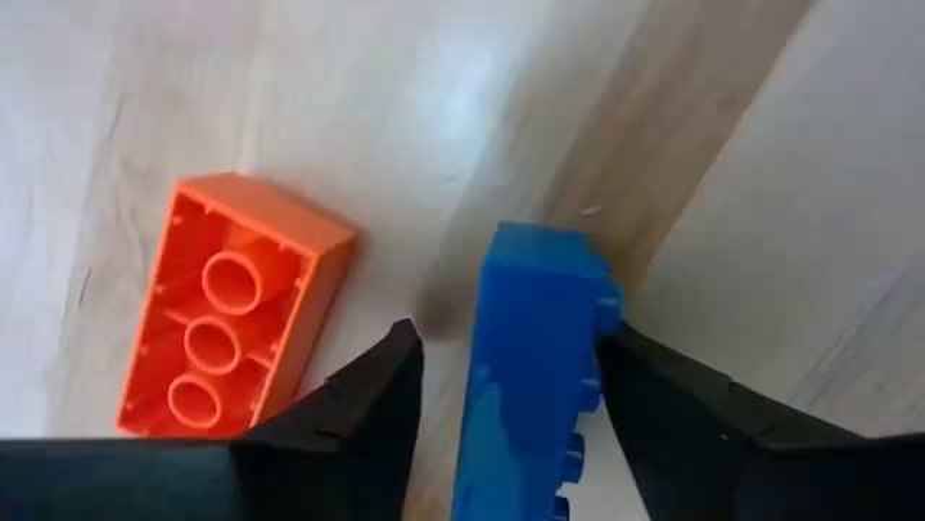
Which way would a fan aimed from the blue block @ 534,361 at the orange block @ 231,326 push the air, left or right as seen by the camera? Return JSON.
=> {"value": "left"}
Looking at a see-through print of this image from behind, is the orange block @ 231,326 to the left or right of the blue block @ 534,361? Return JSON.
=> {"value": "right"}
